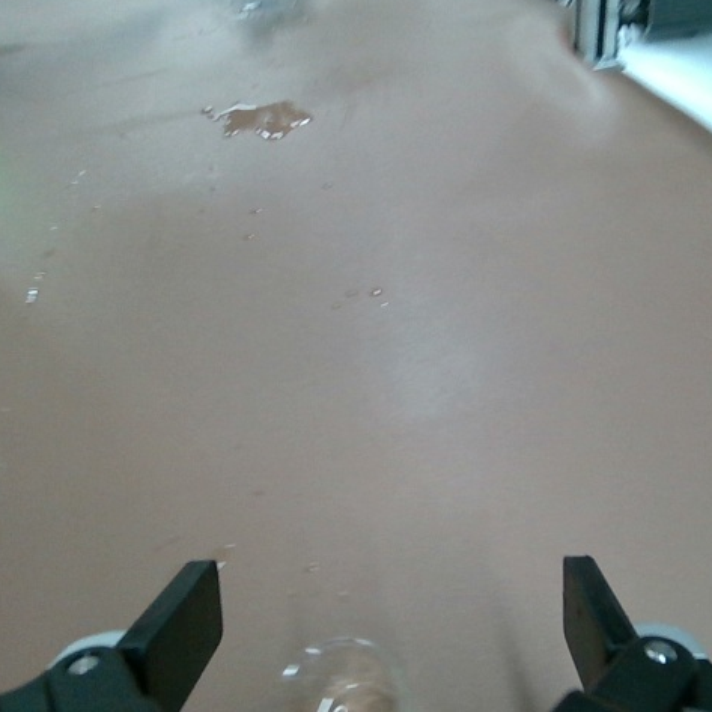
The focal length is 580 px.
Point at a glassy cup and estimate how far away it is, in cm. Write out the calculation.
Location: (342, 672)
Opposite edges: (282, 674), (395, 674)
Span in the image = 395 - 282 = 113 px
True span ~ 5.3 cm
Distance = focal length * true span / span in the image = 580 * 5.3 / 113 = 27.2 cm
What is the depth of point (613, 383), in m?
0.357
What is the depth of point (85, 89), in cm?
83.7
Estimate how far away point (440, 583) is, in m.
0.287
